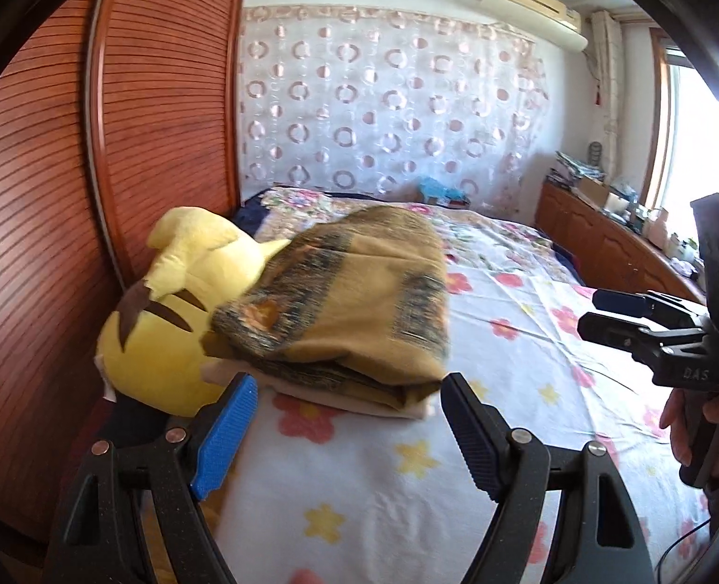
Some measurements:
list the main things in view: bed, plush toy, folded cloth, curtains, cabinet, grippers
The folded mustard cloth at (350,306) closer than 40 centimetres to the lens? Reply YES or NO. YES.
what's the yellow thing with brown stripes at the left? a plush toy
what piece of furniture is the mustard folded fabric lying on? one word bed
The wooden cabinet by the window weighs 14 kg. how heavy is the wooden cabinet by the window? The wooden cabinet by the window weighs 14 kg.
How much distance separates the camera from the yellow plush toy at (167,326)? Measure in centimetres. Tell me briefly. Approximately 31.5 centimetres.
